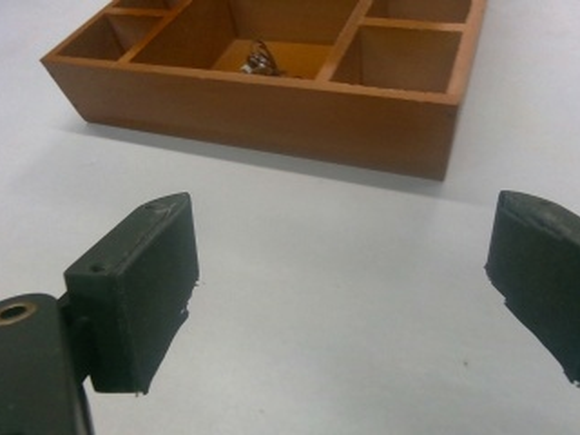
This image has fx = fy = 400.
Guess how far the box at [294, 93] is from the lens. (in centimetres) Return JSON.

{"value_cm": 19.8}

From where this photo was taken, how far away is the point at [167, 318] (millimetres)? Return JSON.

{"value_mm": 85}

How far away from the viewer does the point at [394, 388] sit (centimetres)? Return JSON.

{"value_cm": 15.2}

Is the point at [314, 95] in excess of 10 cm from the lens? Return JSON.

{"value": true}

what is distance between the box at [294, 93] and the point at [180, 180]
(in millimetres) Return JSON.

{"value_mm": 93}

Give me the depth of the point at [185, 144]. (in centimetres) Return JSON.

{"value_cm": 26.6}

